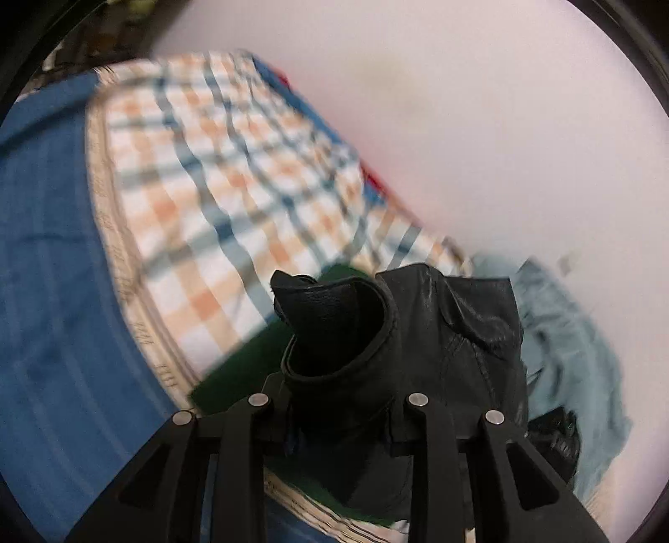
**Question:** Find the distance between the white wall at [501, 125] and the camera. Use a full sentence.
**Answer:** Relative to the camera, the white wall at [501, 125] sits at a depth of 49.9 centimetres.

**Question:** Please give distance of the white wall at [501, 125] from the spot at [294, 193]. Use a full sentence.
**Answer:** The direct distance between the white wall at [501, 125] and the spot at [294, 193] works out to 60.5 centimetres.

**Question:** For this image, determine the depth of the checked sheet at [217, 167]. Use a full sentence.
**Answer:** The camera's distance to the checked sheet at [217, 167] comes out to 33.3 centimetres.

